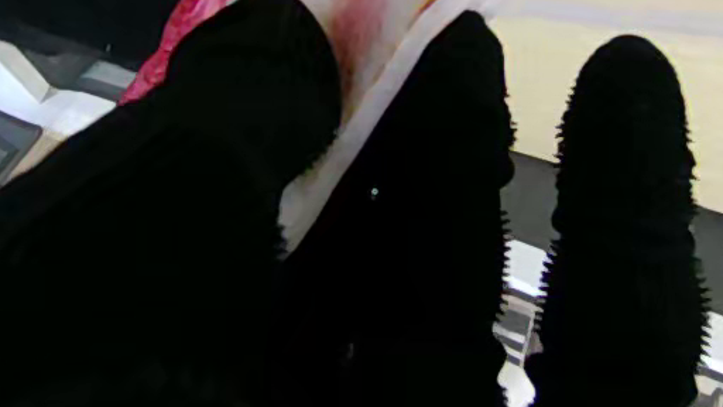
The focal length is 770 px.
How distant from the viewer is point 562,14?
309 millimetres

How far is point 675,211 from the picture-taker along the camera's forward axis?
12.3 centimetres

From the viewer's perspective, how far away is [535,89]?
38.7 centimetres

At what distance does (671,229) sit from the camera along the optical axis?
12.2cm

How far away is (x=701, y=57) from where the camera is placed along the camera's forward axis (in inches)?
11.45
